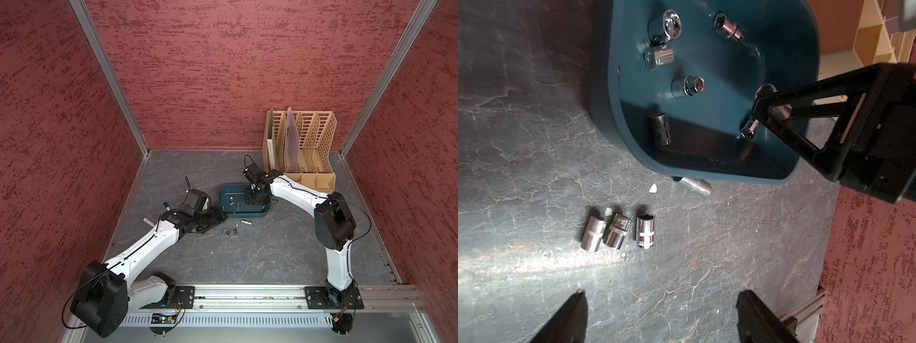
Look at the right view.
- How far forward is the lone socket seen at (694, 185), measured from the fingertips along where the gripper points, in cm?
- About 13.8 centimetres along the axis.
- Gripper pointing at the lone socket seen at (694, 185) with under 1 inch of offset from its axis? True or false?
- False.
